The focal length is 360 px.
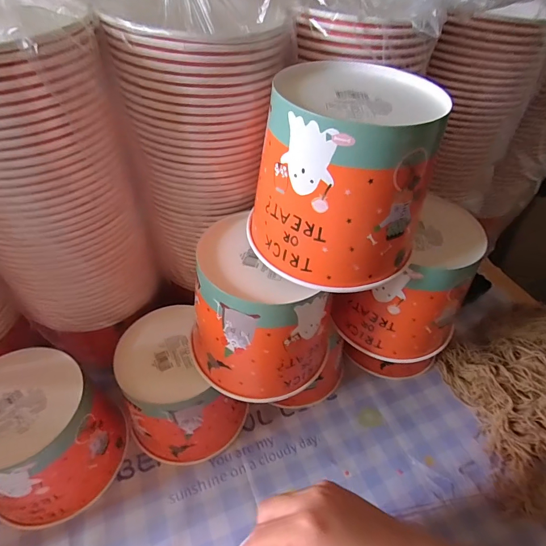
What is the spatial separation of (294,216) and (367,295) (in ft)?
0.510

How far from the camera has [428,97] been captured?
0.894 feet

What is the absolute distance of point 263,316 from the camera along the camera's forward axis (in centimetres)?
30.3

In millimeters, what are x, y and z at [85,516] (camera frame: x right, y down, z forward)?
(-213, 276, 414)

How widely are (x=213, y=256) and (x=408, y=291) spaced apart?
193mm

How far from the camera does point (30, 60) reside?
0.243 m

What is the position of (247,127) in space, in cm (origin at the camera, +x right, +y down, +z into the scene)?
(-2.3, -13.1, 32.7)

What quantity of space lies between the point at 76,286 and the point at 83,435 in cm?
15.6

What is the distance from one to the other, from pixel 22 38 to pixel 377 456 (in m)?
0.551

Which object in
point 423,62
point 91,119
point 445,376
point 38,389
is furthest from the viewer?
point 445,376

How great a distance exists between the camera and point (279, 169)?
0.272 meters

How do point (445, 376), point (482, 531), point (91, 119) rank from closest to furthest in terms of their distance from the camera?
point (91, 119), point (482, 531), point (445, 376)

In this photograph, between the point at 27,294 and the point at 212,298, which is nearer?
the point at 212,298

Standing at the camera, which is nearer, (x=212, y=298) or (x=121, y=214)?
(x=212, y=298)

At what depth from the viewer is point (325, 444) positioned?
1.598 ft

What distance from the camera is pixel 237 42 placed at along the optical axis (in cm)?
28.6

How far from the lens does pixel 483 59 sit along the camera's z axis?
386 millimetres

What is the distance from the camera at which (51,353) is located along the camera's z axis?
406 millimetres

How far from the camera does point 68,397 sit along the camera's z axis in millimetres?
380

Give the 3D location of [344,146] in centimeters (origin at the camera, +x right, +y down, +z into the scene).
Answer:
(4.6, -8.2, 23.5)

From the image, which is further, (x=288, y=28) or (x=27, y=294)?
(x=27, y=294)

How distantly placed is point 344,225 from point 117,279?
269 mm

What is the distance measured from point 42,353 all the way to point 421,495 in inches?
18.92
